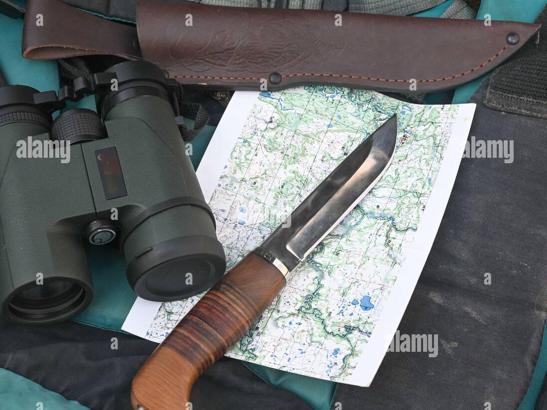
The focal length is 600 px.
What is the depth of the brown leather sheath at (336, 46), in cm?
44.3
